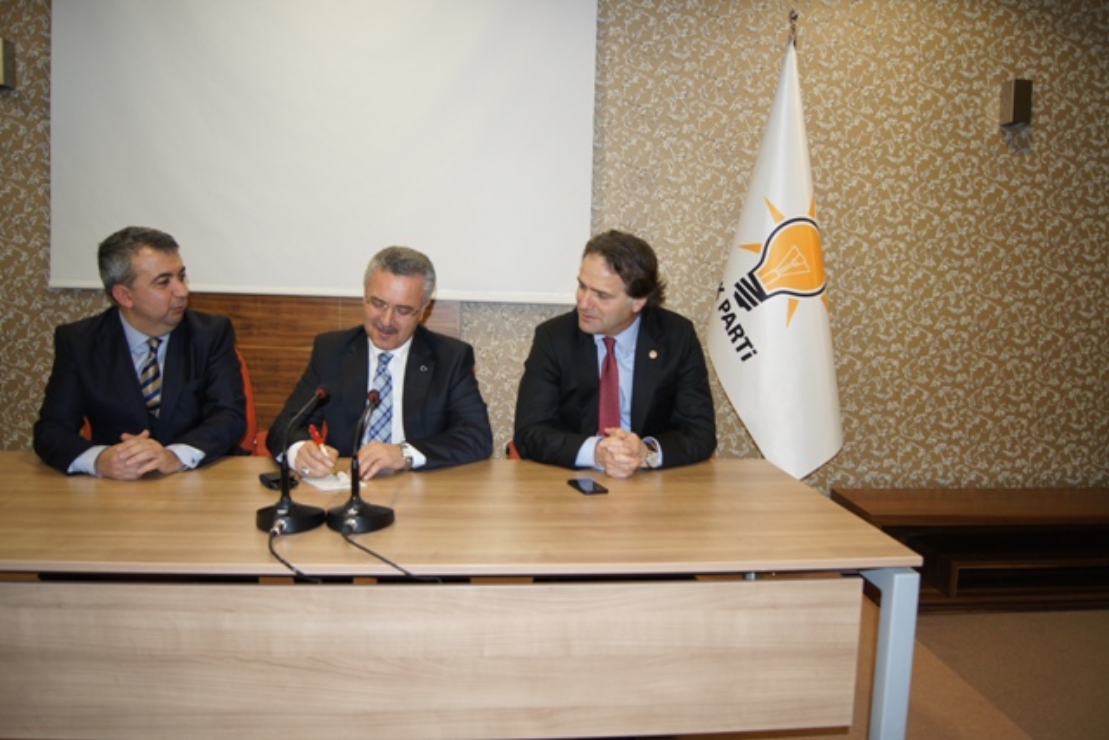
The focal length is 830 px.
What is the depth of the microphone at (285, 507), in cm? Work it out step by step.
Edge pixels: (315, 390), (312, 529)
Actual size parallel to the image plane ≈ 26.4 cm
Size in pixels = √((315 - 312)² + (529 - 390)²) = 139 px
Depth = focal length · actual size / size in pixels = 830 · 26.4 / 139 = 157.6 cm
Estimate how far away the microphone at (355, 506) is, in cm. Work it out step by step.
Edge pixels: (367, 393), (384, 528)
Actual size parallel to the image plane ≈ 26.0 cm
Size in pixels = √((384 - 367)² + (528 - 393)²) = 136 px
Depth = focal length · actual size / size in pixels = 830 · 26.0 / 136 = 158.7 cm
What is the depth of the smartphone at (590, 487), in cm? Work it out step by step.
Edge pixels: (567, 484), (607, 488)
Actual size parallel to the image plane ≈ 9.0 cm
Size in pixels = √((607 - 567)² + (488 - 484)²) = 40 px
Depth = focal length · actual size / size in pixels = 830 · 9.0 / 40 = 186.8 cm
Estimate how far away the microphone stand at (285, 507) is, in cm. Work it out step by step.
Edge pixels: (316, 388), (313, 529)
Actual size parallel to the image plane ≈ 26.7 cm
Size in pixels = √((316 - 313)² + (529 - 388)²) = 141 px
Depth = focal length · actual size / size in pixels = 830 · 26.7 / 141 = 157.2 cm
